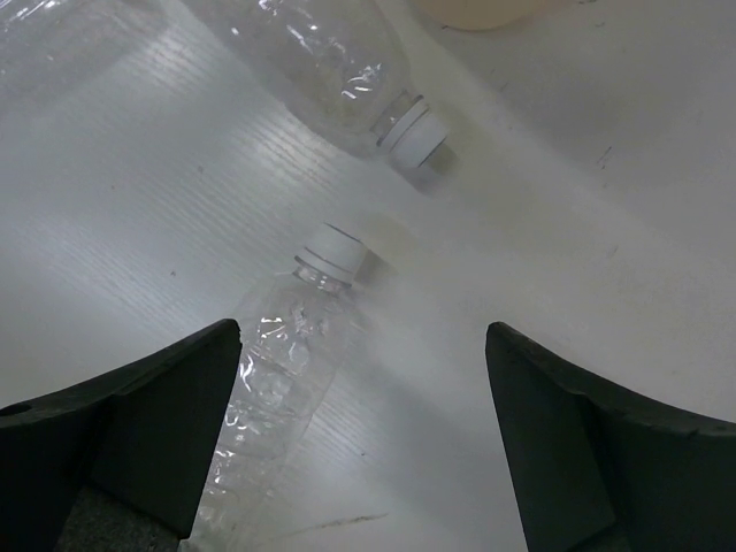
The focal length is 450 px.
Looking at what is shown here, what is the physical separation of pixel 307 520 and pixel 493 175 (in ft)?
0.77

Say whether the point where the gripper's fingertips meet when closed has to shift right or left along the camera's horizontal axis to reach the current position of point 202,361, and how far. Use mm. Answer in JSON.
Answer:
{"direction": "left", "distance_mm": 41}

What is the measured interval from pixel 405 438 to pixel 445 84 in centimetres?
20.8

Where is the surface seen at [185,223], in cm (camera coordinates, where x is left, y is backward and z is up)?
(11.1, -26.0, 2.8)

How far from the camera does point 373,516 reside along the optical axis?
0.28 metres

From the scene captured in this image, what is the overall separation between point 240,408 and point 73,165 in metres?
0.17

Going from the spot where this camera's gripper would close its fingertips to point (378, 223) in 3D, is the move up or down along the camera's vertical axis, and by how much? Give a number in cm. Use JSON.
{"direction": "up", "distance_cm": 4.7}

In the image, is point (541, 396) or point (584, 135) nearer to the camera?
point (541, 396)

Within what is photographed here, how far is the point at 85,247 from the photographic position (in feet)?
0.86

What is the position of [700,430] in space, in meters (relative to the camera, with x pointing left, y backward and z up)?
(-0.044, -0.060, -0.021)

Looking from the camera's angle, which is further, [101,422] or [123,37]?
[123,37]

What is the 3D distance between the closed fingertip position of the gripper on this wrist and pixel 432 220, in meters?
0.13

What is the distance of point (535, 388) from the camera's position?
10.1cm

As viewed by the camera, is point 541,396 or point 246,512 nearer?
point 541,396

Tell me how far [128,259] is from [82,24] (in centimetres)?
13.4

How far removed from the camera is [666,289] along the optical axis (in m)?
0.26

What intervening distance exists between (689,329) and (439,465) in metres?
0.17

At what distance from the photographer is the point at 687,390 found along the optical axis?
0.27m

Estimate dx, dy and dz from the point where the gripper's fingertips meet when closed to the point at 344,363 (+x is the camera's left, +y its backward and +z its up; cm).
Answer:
(1.4, -11.8, -3.5)

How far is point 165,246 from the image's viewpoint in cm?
26.1

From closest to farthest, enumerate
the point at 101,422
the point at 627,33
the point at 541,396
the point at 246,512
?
the point at 101,422, the point at 541,396, the point at 627,33, the point at 246,512

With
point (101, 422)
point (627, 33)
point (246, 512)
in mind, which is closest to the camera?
point (101, 422)

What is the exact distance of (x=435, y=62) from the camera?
0.827ft

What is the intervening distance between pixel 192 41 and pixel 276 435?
0.23 meters

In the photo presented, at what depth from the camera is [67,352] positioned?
0.27 metres

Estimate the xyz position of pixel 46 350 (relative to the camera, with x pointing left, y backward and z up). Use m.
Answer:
(0.198, -0.267, -0.046)

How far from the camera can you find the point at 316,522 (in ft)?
0.90
